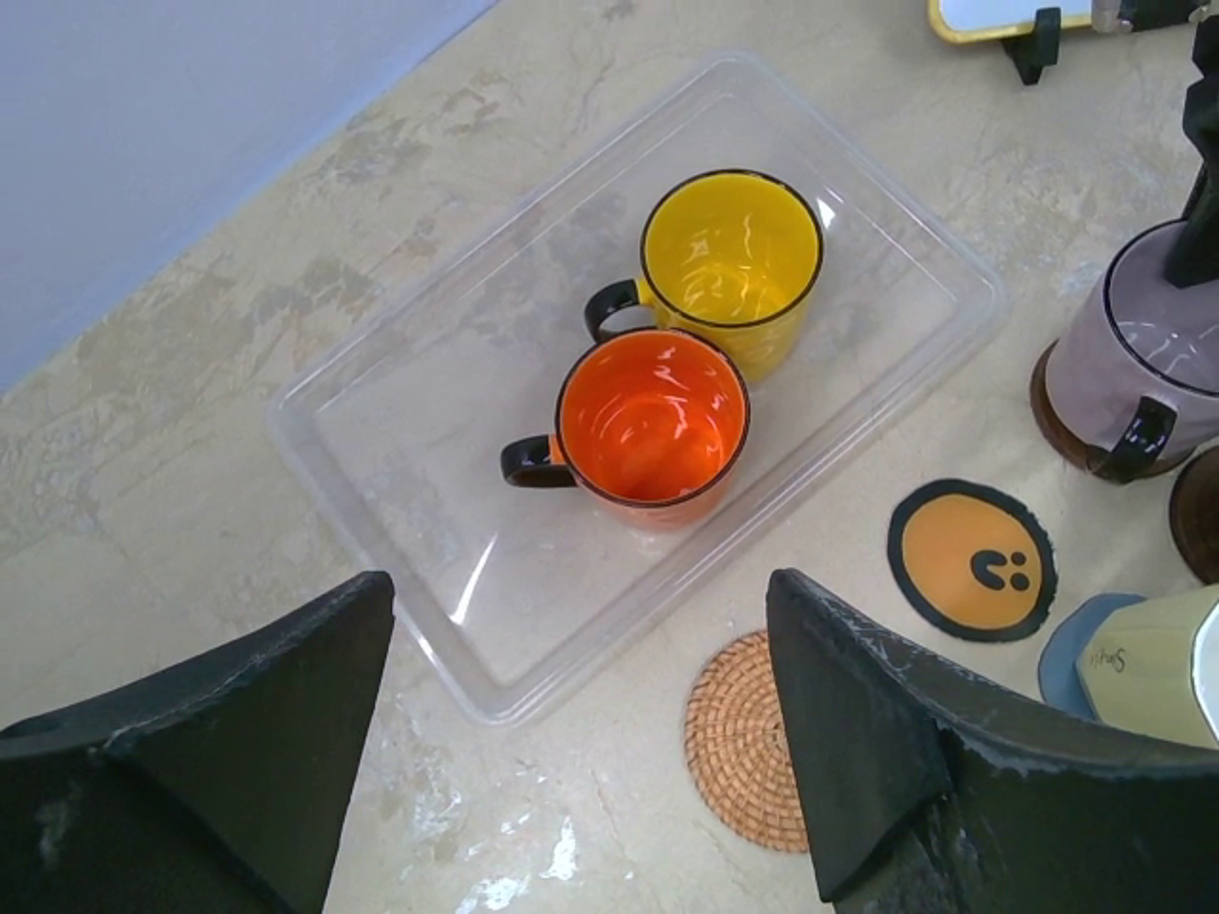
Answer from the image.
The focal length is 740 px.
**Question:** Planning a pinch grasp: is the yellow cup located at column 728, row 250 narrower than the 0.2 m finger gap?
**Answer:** yes

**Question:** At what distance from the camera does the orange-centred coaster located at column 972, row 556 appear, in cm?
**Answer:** ~39.3 cm

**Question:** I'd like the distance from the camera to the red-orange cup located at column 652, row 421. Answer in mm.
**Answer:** ~412 mm

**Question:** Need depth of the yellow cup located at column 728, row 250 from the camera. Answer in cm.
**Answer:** ~42.1 cm

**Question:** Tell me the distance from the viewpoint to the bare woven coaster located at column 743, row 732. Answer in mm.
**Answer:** ~379 mm

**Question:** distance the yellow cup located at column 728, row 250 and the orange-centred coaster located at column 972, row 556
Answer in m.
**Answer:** ~0.214 m

